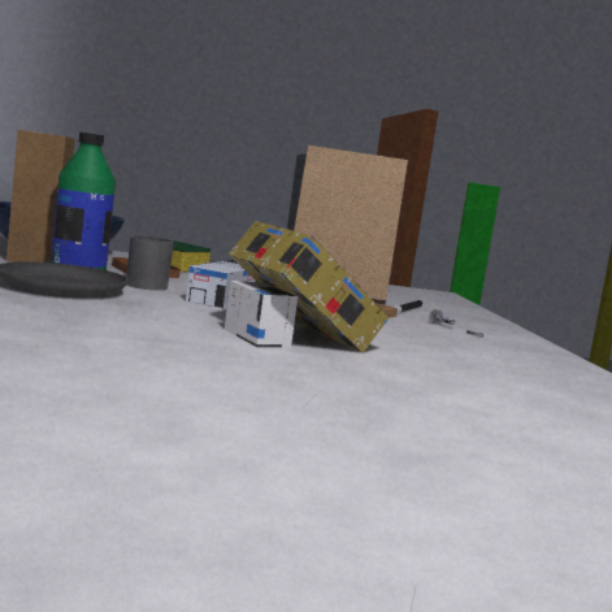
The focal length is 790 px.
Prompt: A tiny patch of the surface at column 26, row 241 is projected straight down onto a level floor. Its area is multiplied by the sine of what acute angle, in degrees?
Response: Around 0 degrees

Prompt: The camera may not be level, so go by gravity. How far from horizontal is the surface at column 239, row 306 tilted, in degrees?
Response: Around 90 degrees

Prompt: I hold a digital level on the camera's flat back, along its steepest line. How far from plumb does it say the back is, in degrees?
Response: Around 9 degrees

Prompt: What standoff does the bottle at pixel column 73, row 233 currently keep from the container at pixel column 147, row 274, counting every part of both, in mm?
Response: Around 36 millimeters

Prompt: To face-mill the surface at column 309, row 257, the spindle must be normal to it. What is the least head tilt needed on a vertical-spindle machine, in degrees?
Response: Around 90 degrees

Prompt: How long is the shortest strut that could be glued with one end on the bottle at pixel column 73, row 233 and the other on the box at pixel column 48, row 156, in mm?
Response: Around 12 millimeters

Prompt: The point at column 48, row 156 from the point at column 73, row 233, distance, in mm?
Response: Around 121 millimeters

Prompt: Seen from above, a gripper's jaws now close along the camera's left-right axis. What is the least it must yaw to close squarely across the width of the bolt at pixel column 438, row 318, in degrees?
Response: Around 36 degrees

